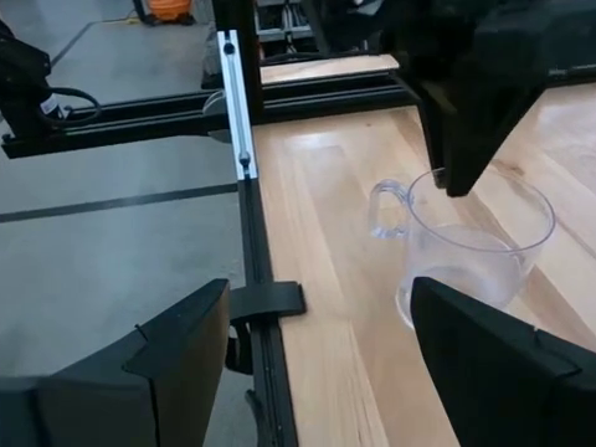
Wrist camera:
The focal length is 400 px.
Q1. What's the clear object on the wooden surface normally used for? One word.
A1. Drinking

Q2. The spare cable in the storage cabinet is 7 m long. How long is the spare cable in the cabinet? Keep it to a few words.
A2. 7 m

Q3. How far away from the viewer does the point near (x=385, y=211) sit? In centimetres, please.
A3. 34.5 centimetres, roughly.

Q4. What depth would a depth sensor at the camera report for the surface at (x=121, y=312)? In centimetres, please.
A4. It's 133.2 centimetres away.

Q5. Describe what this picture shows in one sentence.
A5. A wrist camera view of dark gripper fingers near a clear cup with a handle on a light wooden table, with black metal rails and a grey floor alongside.

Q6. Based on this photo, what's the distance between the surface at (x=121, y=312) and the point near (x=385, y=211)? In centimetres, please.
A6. Straight line: 123.6 centimetres.

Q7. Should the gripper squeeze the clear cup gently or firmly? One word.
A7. Gently

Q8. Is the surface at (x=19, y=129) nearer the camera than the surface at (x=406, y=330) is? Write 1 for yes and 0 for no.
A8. 0

